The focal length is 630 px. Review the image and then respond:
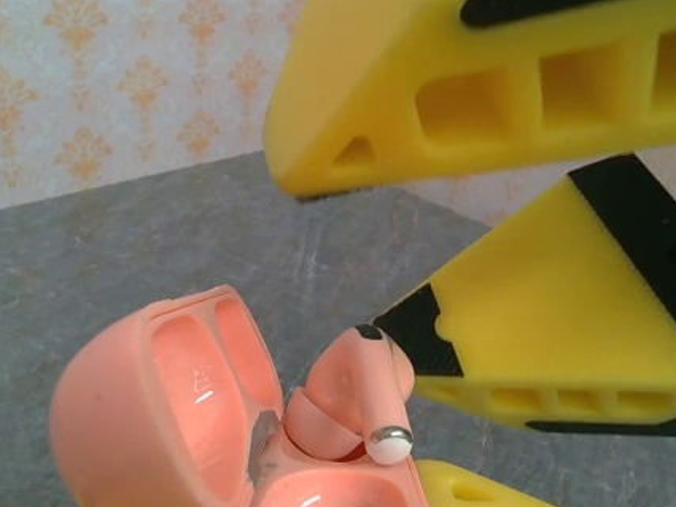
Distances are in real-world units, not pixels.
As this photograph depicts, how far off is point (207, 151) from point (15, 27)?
0.834 ft

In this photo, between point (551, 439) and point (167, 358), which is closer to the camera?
point (167, 358)

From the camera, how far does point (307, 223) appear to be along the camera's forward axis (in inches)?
24.39

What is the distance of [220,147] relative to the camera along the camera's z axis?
738 mm

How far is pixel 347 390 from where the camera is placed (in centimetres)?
8.7

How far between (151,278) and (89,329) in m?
0.078

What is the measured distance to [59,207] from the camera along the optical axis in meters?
0.572

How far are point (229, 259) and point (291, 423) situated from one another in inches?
17.70

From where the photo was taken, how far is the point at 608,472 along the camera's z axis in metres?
0.373

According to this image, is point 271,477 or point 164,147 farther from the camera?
point 164,147

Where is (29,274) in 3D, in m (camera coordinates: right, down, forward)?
(-0.235, 0.016, 0.468)

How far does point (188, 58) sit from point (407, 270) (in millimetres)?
324

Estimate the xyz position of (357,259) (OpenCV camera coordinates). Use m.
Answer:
(0.017, 0.006, 0.566)

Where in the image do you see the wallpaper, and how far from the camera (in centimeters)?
(29, 26), 51.5 centimeters

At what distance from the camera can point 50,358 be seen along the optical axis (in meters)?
0.388

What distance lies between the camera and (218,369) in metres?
0.077

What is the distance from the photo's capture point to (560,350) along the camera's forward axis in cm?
12.0

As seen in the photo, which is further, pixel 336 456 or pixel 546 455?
pixel 546 455
